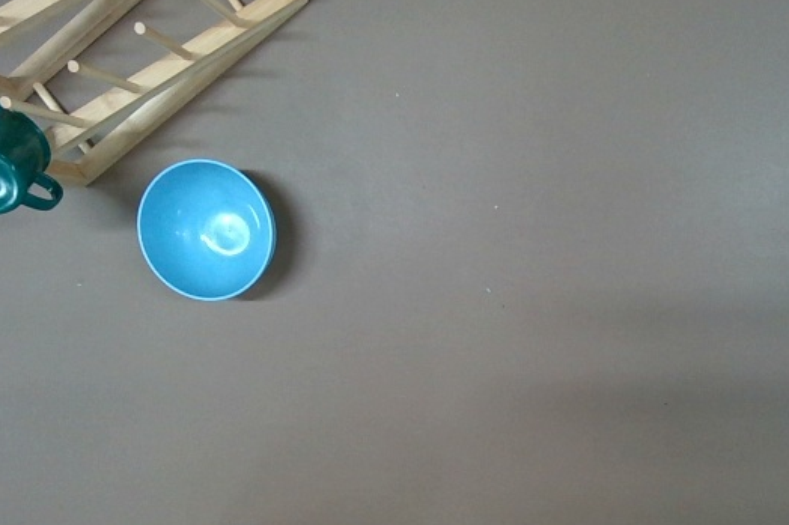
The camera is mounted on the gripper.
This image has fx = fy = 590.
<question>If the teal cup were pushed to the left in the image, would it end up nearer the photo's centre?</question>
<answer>No</answer>
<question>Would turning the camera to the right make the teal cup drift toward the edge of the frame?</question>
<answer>Yes</answer>
